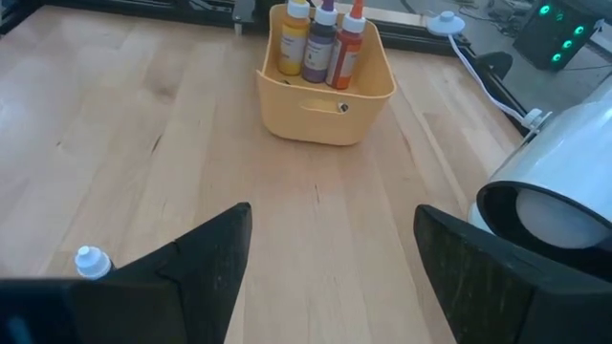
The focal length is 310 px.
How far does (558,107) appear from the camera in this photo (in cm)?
212.5

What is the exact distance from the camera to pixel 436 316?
239 millimetres

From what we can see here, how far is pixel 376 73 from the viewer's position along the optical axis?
366mm

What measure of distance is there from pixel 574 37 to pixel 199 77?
305.3 centimetres

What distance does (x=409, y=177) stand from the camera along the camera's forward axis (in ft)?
1.115

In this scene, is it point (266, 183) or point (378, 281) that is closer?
point (378, 281)

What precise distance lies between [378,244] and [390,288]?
0.039 meters

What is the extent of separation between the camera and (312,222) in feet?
0.917

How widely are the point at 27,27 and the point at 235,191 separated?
0.391 metres

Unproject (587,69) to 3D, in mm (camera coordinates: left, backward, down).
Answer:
(-2419, -2646, -867)

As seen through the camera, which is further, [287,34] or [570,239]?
[287,34]

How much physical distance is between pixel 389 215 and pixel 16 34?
0.508 meters

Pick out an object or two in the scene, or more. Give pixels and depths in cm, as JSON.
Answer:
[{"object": "tray", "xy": [325, 96], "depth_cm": 28.9}]

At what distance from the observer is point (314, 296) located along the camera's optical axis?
0.234 m

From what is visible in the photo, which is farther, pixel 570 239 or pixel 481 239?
pixel 570 239

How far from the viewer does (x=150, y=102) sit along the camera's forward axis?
1.154 ft

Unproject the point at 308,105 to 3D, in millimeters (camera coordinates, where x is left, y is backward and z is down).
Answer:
(-3, -300, -62)

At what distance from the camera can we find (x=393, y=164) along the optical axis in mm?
349
